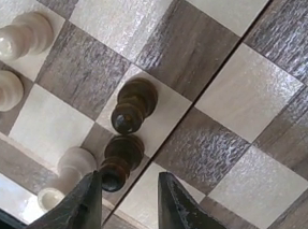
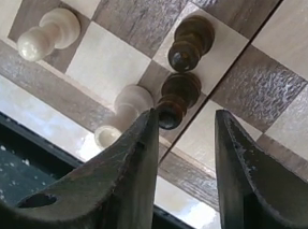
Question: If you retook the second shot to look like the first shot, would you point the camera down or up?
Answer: up

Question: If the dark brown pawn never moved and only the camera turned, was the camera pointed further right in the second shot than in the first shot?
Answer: no

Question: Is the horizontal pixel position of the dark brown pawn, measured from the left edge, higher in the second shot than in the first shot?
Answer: yes

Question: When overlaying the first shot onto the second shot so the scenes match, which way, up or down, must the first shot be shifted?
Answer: up

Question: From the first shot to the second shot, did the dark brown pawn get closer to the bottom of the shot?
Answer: no

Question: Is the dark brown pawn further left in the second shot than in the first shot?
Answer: no

